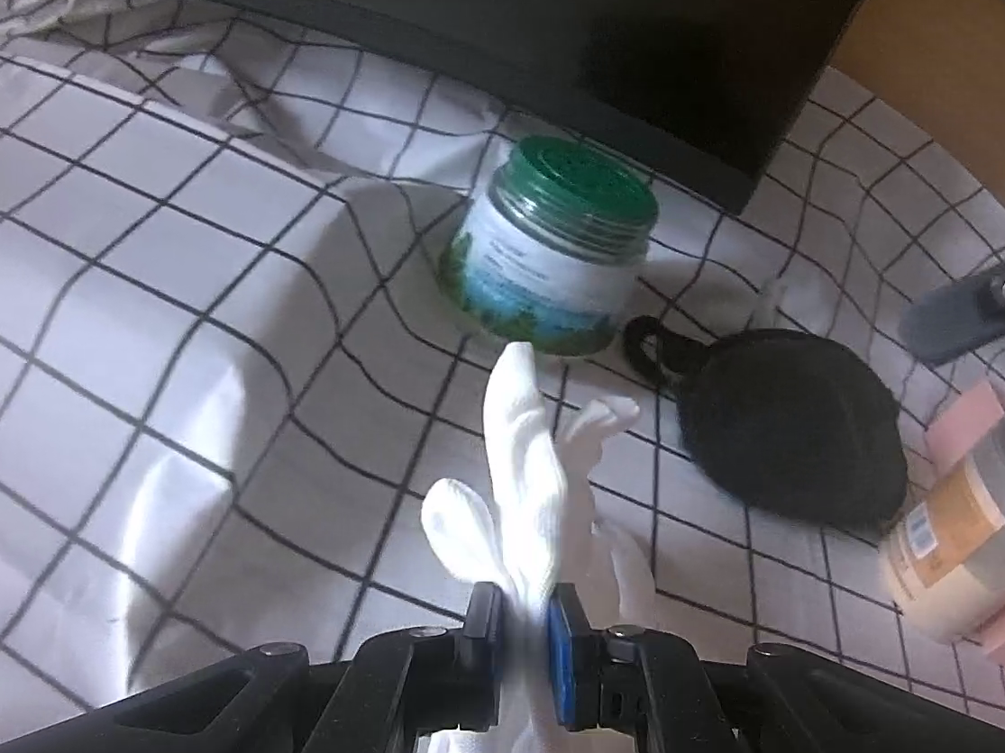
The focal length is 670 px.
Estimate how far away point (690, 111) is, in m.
0.260
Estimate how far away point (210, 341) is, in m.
0.180
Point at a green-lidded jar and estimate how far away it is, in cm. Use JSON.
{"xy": [544, 257], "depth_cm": 24.8}
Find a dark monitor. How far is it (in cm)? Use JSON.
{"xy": [660, 0], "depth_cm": 23.3}
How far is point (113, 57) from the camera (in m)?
0.265
